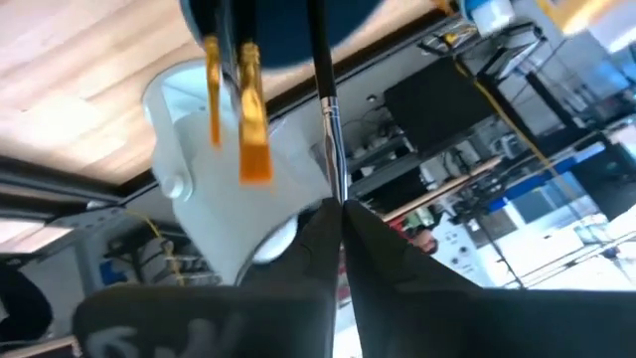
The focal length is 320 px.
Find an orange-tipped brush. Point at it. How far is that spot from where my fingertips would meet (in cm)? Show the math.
Where the fingertips would meet: pixel (347, 235), depth: about 10.9 cm
Orange-tipped brush: pixel (256, 170), depth: about 13.1 cm
Ahead = object depth - fingertip depth = 13.1 - 10.9 = 2.2 cm
Right of the fingertips: about -3.4 cm
Down from the fingertips: about -2.3 cm
Total distance = sqrt(ahead^2 + right^2 + down^2) = sqrt(2.2^2 + (-3.4)^2 + (-2.3)^2) = 4.7 cm
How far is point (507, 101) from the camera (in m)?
2.484
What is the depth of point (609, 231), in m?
3.650
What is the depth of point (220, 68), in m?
0.120
